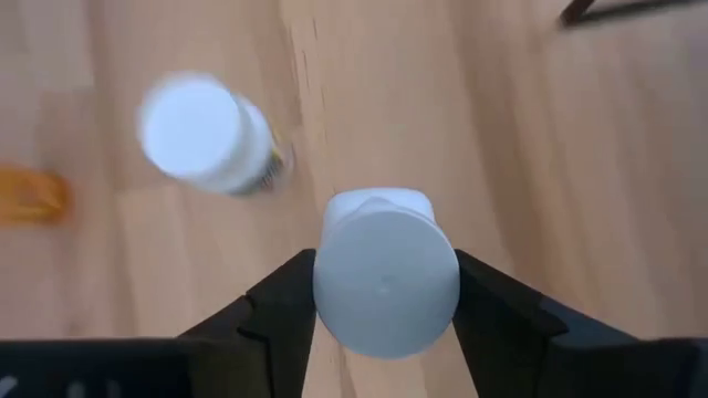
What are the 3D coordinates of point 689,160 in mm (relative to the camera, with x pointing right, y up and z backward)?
(219, 27, -230)

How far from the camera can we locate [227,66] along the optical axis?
0.246 m

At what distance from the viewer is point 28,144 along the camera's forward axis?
0.249 meters

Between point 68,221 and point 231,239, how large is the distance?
0.381 ft

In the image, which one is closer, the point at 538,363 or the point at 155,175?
the point at 538,363

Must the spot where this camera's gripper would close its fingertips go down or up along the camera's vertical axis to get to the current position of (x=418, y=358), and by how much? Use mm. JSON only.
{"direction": "down", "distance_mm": 82}

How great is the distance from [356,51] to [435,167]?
95mm

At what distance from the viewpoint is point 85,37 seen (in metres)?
0.252

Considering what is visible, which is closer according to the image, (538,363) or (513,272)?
(538,363)

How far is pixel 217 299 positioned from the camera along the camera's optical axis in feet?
0.779

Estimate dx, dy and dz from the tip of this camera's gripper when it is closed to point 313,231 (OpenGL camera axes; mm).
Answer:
(-35, -1, -128)

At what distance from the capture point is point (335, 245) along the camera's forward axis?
0.304ft

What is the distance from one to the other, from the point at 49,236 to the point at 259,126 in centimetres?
19.0

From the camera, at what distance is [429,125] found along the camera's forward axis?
23.8cm

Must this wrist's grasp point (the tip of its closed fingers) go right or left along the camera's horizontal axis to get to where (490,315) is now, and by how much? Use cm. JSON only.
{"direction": "right", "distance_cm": 2.0}

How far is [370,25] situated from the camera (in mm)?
244

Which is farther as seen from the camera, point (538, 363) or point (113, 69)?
point (113, 69)

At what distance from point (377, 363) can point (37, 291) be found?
23.6cm

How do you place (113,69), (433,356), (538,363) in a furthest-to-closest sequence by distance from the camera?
(113,69), (433,356), (538,363)

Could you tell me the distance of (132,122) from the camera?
0.811 feet

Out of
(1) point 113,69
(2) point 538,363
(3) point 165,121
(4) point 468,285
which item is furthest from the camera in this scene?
(1) point 113,69

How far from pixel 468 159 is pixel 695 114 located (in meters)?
0.150

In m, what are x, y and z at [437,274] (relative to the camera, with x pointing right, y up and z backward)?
(0.022, -0.018, -0.092)

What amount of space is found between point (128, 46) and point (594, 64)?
32.0 centimetres

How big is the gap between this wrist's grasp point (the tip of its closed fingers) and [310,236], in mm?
133

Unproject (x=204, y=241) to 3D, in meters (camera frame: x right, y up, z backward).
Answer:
(-0.099, -0.026, -0.240)

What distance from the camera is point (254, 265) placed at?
0.238 metres
